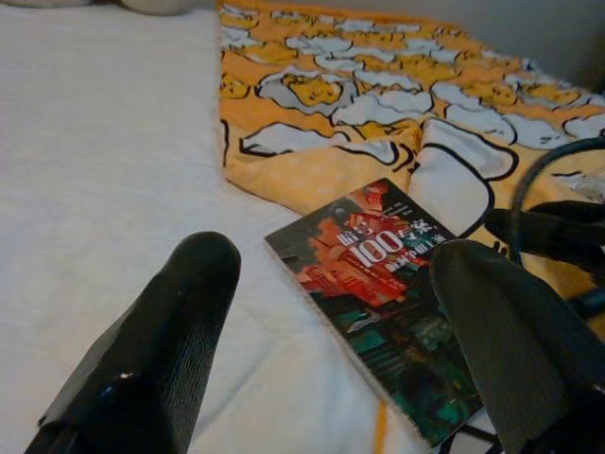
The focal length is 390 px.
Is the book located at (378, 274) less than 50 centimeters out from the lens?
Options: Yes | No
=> Yes
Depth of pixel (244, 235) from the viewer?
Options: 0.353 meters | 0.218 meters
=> 0.353 meters
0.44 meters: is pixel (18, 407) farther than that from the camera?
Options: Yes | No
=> No
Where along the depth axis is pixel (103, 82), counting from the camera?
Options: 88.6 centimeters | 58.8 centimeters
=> 58.8 centimeters
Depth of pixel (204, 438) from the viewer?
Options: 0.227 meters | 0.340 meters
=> 0.227 meters
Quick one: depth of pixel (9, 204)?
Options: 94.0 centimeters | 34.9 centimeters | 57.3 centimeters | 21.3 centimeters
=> 34.9 centimeters
